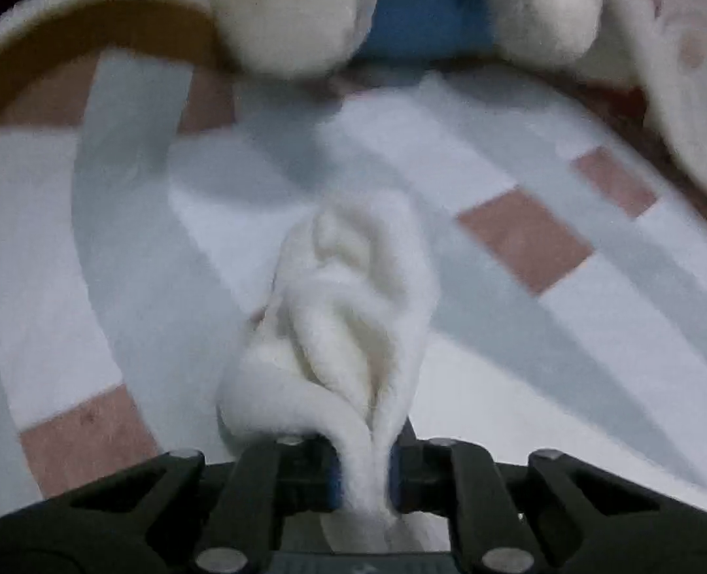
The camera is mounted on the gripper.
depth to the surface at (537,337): 23.1 centimeters
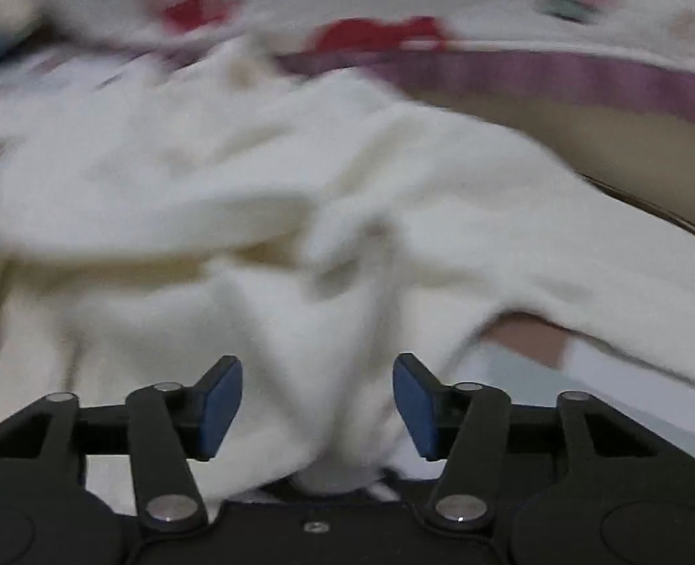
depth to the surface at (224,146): 44.1 centimeters
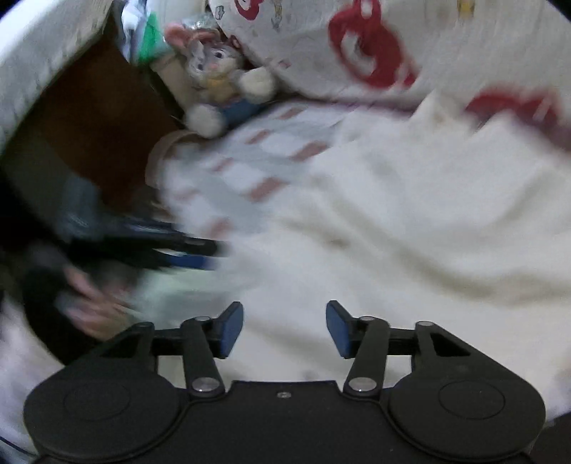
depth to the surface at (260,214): 49.1 centimeters
